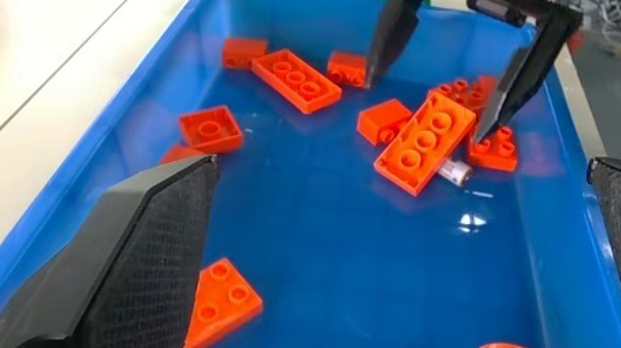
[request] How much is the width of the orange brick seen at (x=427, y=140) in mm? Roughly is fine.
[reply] That'd be about 32mm.
